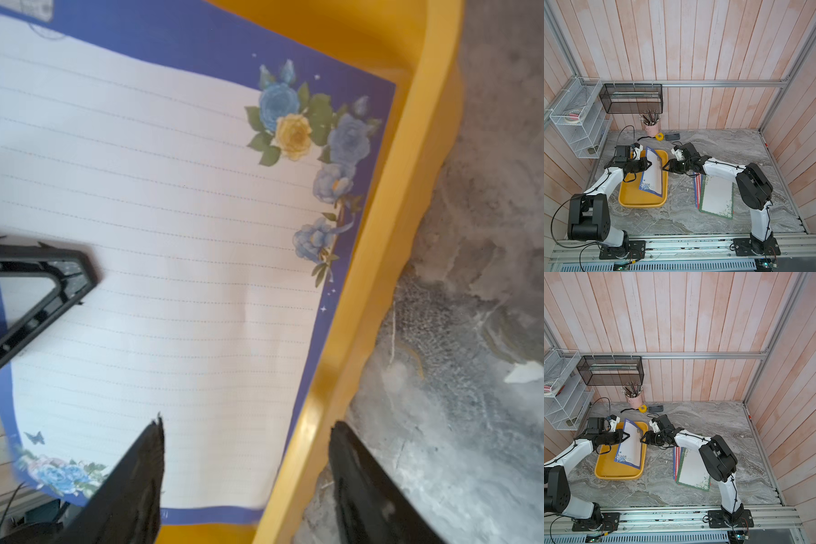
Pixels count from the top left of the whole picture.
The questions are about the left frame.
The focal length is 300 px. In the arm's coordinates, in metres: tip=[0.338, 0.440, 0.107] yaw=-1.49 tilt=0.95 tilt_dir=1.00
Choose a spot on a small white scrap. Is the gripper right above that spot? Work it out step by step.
Small white scrap: at (525, 372)
Going straight down, the gripper lands at: (379, 383)
Offset right in the image ≈ 0.054 m
Offset up in the image ≈ 0.016 m
Image right, in the arm's axes = (cos(yaw), sin(yaw)) = (cos(-1.49), sin(-1.49)) = (0.081, -0.997)
Image up, in the arm's axes = (-sin(yaw), cos(yaw)) = (0.997, 0.081)
Move = offset right × image right + offset up × image up = 0.054 × (0.081, -0.997) + 0.016 × (0.997, 0.081) = (0.020, -0.053) m
New position = tip + move = (0.338, 0.440) + (0.020, -0.053) = (0.358, 0.387) m
Length of the move = √(0.020² + (-0.053)²) = 0.057 m
Lined up (within 0.02 m)? 0.057 ≥ 0.02, so no
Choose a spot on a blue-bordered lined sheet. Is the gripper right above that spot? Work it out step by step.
Blue-bordered lined sheet: at (160, 236)
Going straight down, the gripper lands at: (379, 383)
Offset right in the image ≈ -0.048 m
Offset up in the image ≈ 0.064 m
Image right, in the arm's axes = (cos(yaw), sin(yaw)) = (cos(-1.49), sin(-1.49)) = (0.081, -0.997)
Image up, in the arm's axes = (-sin(yaw), cos(yaw)) = (0.997, 0.081)
Move = offset right × image right + offset up × image up = -0.048 × (0.081, -0.997) + 0.064 × (0.997, 0.081) = (0.060, 0.053) m
New position = tip + move = (0.338, 0.440) + (0.060, 0.053) = (0.398, 0.493) m
Length of the move = √(0.060² + 0.053²) = 0.080 m
Lined up (within 0.02 m)? 0.080 ≥ 0.02, so no
